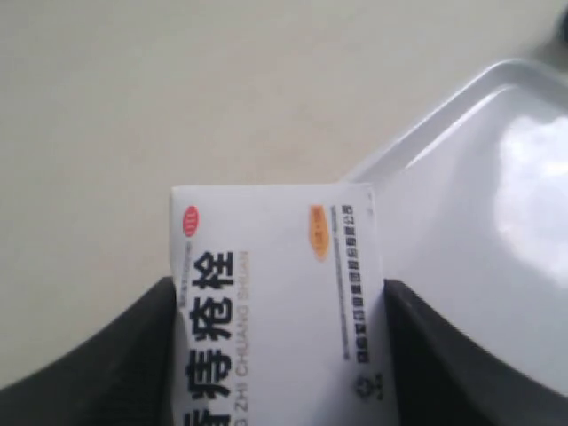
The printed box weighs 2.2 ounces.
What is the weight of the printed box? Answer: 2.2 ounces
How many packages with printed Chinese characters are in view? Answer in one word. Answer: One
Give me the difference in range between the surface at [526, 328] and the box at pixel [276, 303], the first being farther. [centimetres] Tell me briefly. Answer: Something like 10.5 cm.
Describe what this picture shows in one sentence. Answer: A white box with Chinese printing is between the dark fingers of a gripper, above a light beige surface with a white tray on the right.
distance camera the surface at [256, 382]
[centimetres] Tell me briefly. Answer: The depth is 6.9 cm.
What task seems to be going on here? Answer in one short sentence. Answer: The gripper seems to be moving a medicine box near a white tray.
